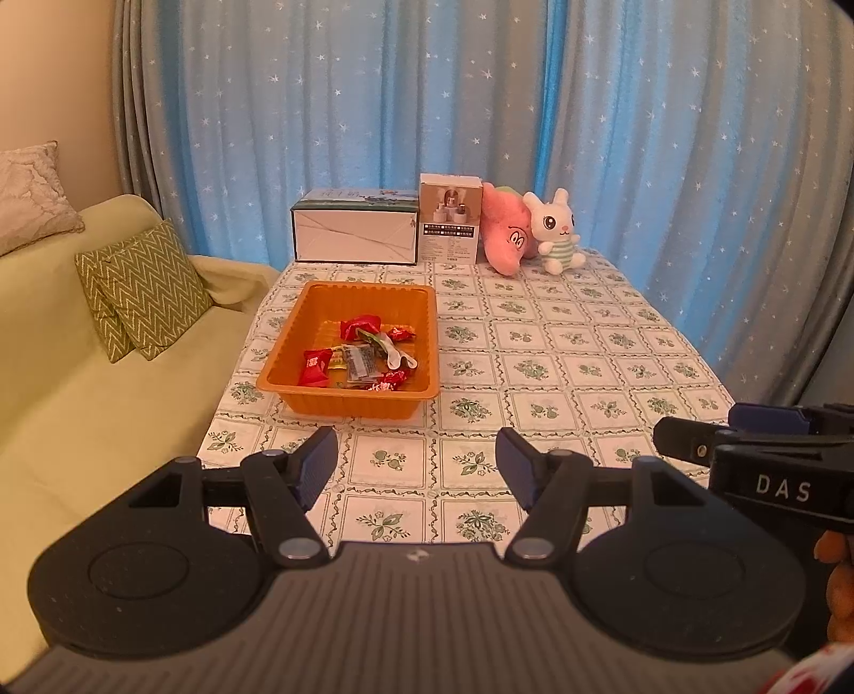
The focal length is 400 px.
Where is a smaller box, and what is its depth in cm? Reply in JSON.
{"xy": [449, 200], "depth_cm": 82.0}
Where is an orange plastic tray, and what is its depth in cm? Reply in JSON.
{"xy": [313, 326], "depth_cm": 62.8}
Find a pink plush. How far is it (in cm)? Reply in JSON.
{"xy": [505, 218], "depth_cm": 85.9}
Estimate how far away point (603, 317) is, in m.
0.728
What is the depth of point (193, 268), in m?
1.277
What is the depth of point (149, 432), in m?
0.842
